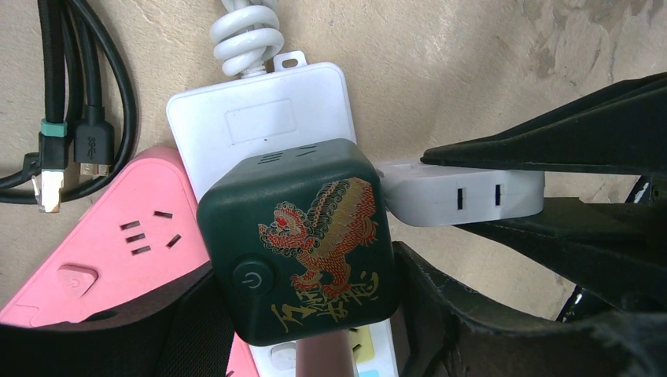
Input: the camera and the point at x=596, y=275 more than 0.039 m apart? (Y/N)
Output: Y
